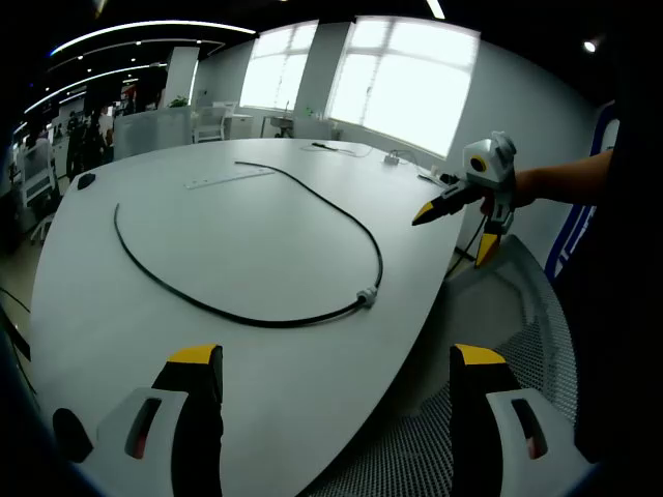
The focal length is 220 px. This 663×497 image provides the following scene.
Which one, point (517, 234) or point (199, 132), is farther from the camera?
point (199, 132)

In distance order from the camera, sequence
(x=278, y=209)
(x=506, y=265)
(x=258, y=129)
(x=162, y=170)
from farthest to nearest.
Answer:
(x=258, y=129)
(x=162, y=170)
(x=278, y=209)
(x=506, y=265)

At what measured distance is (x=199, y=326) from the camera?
20.0 centimetres

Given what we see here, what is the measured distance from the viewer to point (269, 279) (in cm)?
29.2

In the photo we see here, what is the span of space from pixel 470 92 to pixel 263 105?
3.62 m

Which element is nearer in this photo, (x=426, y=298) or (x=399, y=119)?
(x=426, y=298)

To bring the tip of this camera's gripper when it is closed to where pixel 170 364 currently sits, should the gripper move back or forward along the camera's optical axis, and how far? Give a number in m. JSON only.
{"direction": "back", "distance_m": 0.048}

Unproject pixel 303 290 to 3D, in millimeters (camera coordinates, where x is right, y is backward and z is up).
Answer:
(-44, -291, -53)

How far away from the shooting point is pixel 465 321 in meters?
0.28

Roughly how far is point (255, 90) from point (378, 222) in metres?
4.71

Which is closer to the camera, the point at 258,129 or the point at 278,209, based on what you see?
the point at 278,209

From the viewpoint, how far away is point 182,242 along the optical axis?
0.30 m

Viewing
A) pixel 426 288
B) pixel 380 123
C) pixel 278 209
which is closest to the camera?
pixel 426 288

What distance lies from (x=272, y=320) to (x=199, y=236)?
20.6 centimetres

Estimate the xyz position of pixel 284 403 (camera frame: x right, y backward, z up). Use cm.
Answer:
(-4.7, -16.4, -14.2)

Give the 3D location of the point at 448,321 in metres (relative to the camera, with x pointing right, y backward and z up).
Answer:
(0.181, -0.307, -0.113)

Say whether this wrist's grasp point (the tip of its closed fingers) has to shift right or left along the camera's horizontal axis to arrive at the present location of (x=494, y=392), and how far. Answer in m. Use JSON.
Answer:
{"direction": "right", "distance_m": 0.057}

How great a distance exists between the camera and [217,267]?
279 mm

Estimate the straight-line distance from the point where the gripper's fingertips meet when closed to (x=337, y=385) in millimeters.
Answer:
110

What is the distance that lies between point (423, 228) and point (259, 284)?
476 mm

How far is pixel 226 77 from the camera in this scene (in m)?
3.71

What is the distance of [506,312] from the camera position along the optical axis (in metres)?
0.22

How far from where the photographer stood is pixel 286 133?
9.800 ft

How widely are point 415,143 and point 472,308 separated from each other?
8.196 feet

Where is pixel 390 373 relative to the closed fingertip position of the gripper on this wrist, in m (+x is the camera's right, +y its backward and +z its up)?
(0.059, -0.100, -0.080)

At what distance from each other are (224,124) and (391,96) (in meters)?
2.59

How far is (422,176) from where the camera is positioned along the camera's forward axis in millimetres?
1339
